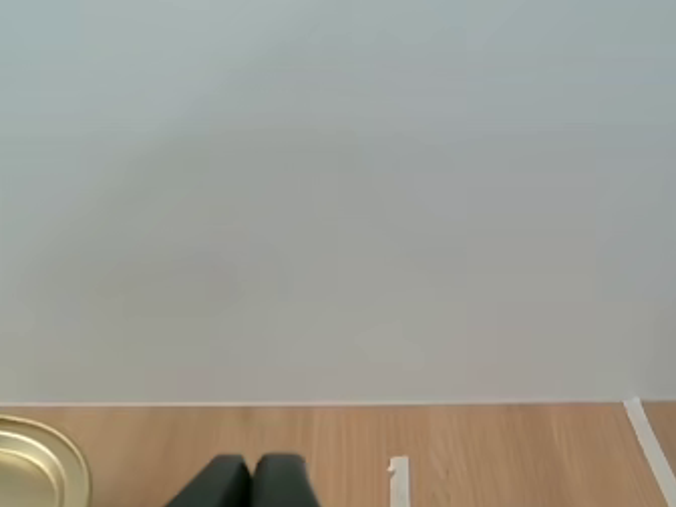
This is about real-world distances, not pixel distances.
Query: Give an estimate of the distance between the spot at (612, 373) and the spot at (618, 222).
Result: 11.4 centimeters
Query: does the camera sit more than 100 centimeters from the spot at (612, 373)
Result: no
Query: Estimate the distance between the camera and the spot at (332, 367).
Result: 55.3 centimeters
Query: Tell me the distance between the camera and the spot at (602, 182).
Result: 48.0 centimeters
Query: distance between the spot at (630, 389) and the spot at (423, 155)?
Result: 22.6 centimeters
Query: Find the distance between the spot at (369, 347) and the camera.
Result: 54.4 centimeters
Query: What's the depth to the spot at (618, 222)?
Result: 49.1 centimeters
